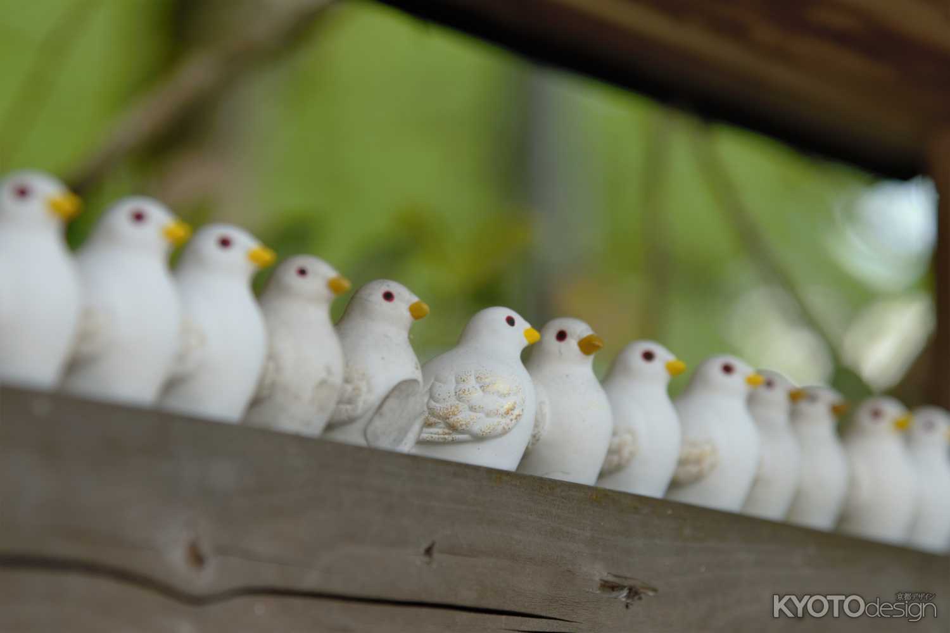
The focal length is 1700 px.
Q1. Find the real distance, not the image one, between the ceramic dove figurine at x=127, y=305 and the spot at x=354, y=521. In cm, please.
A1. Just about 11.3 centimetres.

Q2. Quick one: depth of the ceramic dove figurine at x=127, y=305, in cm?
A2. 57.4 centimetres from the camera.

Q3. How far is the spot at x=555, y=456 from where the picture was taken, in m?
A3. Maybe 0.717 metres.

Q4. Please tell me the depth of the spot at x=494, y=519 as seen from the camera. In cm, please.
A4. It's about 65.5 centimetres away.

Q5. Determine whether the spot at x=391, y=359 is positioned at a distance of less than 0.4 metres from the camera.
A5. no

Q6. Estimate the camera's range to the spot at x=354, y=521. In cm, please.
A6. I'd say 61.0 centimetres.

